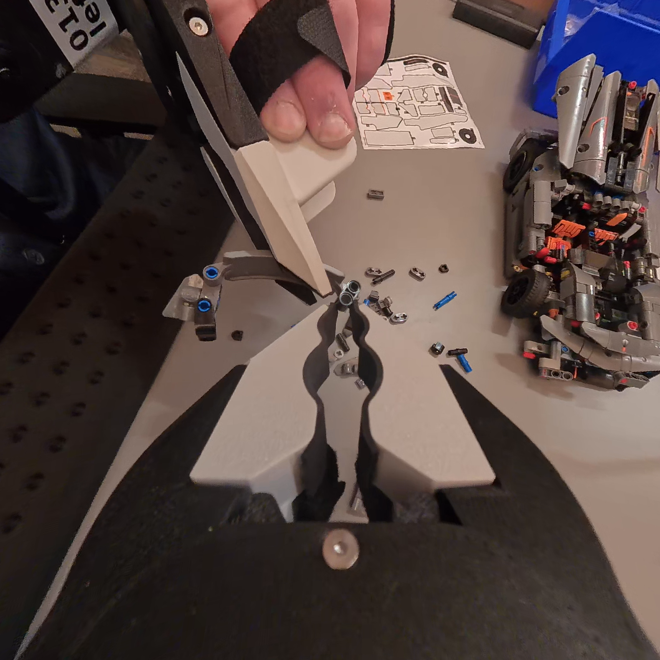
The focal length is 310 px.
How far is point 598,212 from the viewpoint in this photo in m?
0.266

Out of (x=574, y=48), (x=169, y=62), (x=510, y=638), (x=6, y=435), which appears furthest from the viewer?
(x=574, y=48)

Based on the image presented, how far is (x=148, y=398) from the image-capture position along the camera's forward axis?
0.230 meters

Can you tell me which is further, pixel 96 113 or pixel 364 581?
pixel 96 113

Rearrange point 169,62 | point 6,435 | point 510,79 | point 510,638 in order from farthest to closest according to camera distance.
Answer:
1. point 510,79
2. point 6,435
3. point 169,62
4. point 510,638

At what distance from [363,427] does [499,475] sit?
3.1 centimetres

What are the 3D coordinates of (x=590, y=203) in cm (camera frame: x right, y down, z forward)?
(23.2, -11.1, 26.5)

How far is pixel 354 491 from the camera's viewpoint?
212 millimetres

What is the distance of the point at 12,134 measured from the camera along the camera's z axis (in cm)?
23.8

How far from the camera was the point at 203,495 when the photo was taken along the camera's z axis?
2.41 inches

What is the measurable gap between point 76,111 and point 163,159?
0.962ft

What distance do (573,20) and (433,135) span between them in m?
0.304

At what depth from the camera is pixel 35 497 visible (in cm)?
18.5

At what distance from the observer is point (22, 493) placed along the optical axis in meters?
0.185

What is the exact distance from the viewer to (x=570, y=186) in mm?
269

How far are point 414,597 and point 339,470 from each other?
18.7cm

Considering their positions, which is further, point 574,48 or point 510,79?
point 510,79

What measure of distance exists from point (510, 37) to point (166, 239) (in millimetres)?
574

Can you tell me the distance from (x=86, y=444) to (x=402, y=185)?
1.142 feet

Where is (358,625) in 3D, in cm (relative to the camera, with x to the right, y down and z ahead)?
(0.4, 4.0, 4.1)

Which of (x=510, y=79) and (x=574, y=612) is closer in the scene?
(x=574, y=612)

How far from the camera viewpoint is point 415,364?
0.093 metres

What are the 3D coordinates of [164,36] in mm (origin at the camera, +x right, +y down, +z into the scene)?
(-60, -107, 120)
